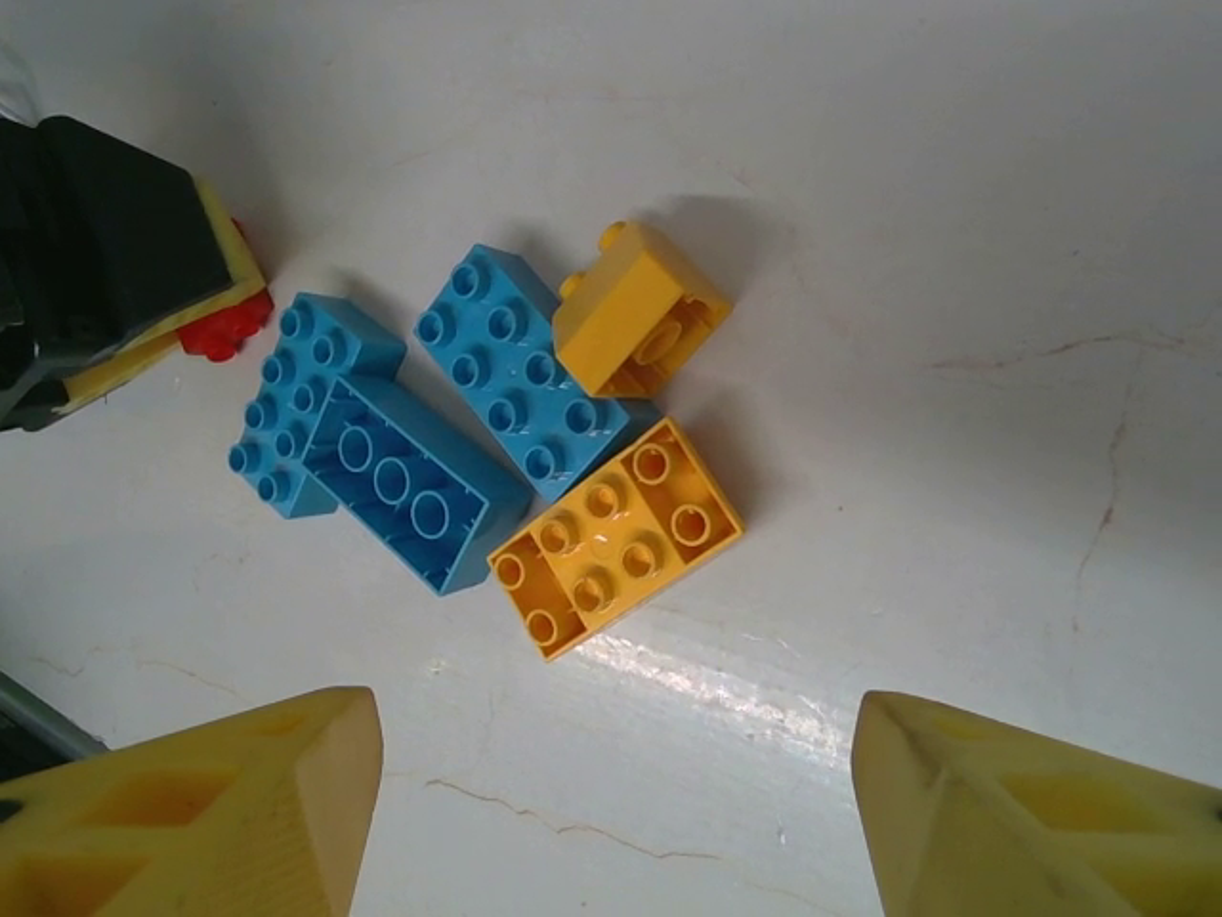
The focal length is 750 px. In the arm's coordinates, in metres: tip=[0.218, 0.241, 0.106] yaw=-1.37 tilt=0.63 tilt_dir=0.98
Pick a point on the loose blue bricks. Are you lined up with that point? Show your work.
Loose blue bricks: pixel (394, 469)
Spot straight below the gripper: (798, 590)
Offset right in the image: about -0.108 m
Offset up in the image: about 0.026 m
Image right, in the arm's axes = (cos(yaw), sin(yaw)) = (cos(-1.37), sin(-1.37)) = (0.199, -0.980)
Image up, in the arm's axes = (-sin(yaw), cos(yaw)) = (0.980, 0.199)
Move = offset right * image right + offset up * image up = -0.108 * (0.199, -0.980) + 0.026 * (0.980, 0.199) = (0.004, 0.111) m
Target = tip + move = (0.218, 0.241) + (0.004, 0.111) = (0.222, 0.352) m
Distance to move = sqrt(0.004^2 + 0.111^2) = 0.111 m
Lined up (within 0.02 m)? 0.111 >= 0.02, so no
